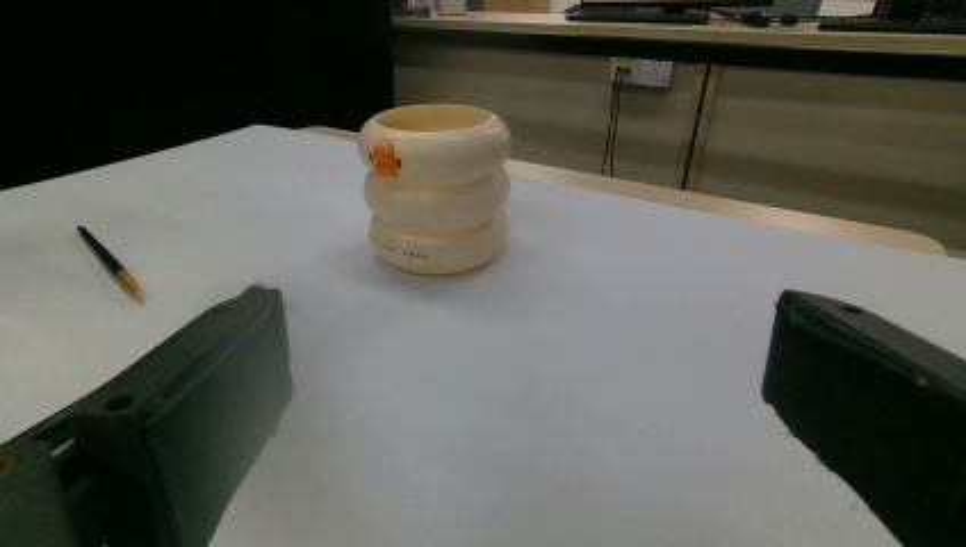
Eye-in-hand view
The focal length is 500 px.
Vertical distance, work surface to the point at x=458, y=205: 53mm
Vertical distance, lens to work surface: 180mm
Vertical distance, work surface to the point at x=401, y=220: 43mm
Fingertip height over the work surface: 115mm
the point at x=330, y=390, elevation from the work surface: 0mm
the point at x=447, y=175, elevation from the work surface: 75mm
